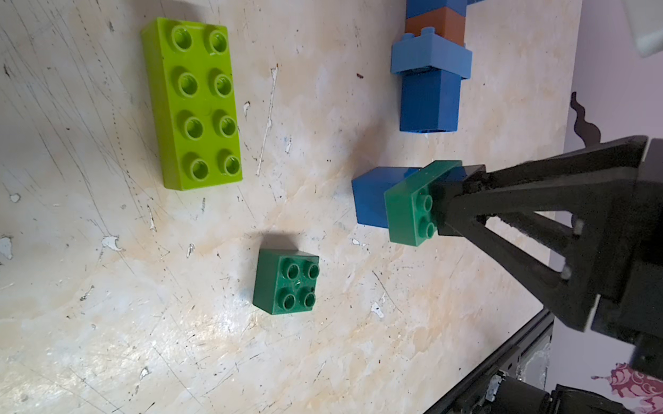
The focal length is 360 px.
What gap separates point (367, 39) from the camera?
0.257 meters

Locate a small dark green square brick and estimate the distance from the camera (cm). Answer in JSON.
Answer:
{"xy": [286, 282], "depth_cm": 19.4}

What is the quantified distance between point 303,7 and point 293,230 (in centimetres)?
12.1

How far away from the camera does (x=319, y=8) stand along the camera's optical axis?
0.727 ft

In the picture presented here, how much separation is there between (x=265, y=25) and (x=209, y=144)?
0.078 m

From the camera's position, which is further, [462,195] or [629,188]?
[462,195]

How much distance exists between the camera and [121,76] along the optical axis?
143 millimetres

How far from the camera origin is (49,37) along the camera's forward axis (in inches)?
4.88

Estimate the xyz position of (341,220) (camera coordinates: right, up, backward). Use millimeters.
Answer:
(6, -9, -253)

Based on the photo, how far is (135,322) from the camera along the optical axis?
152 millimetres

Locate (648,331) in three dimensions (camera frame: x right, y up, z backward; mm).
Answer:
(118, -45, -145)

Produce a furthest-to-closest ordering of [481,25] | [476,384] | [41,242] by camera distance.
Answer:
[476,384], [481,25], [41,242]

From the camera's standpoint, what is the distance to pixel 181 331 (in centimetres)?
16.9

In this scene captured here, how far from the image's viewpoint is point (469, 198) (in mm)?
200

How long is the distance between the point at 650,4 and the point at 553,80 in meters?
0.490

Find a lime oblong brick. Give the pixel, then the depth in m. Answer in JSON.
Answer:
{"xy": [192, 101], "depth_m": 0.147}

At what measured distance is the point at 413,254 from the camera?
1.079 feet

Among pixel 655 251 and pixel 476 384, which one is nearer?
pixel 655 251

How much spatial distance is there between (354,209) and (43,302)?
191 millimetres
